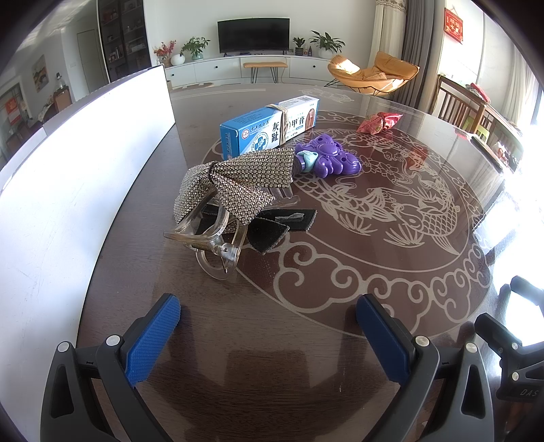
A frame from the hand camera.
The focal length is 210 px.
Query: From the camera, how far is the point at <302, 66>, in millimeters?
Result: 1908 millimeters
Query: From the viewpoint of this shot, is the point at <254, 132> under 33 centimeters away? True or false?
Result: true
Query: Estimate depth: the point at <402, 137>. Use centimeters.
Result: 25.8 centimeters
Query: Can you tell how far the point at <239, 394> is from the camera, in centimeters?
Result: 8.6 centimeters
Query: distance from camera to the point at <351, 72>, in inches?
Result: 59.0 inches
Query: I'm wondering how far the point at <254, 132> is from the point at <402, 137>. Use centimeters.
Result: 25.4 centimeters
